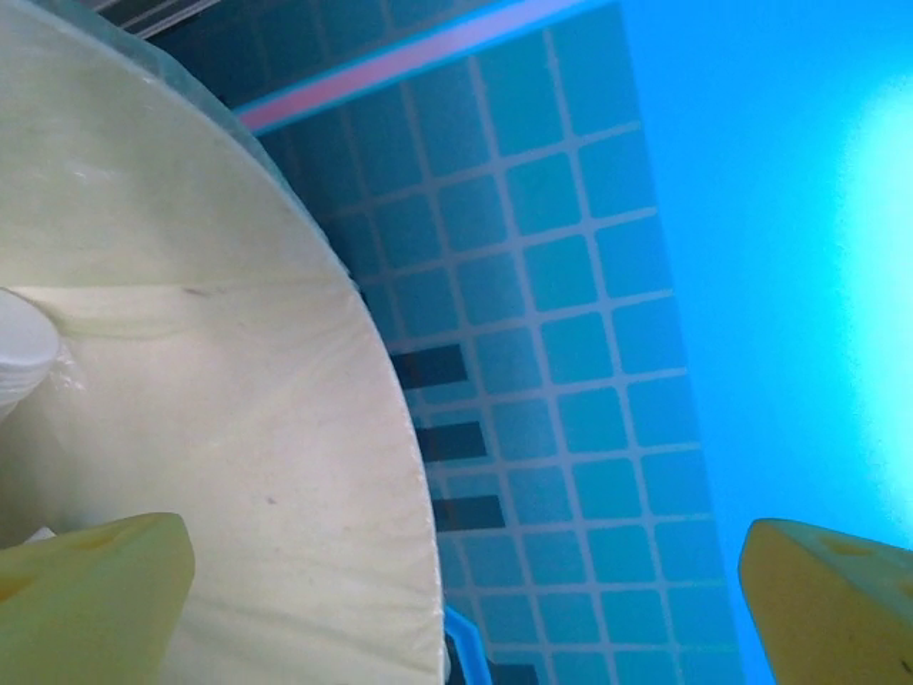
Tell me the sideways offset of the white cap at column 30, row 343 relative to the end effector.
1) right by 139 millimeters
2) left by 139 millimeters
2) left by 139 millimeters
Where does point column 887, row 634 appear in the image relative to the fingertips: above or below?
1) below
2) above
1) below
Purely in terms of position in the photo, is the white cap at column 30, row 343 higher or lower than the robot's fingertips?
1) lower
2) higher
2) higher
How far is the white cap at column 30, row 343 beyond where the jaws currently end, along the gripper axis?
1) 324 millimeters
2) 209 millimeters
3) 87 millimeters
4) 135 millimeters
3) 87 millimeters
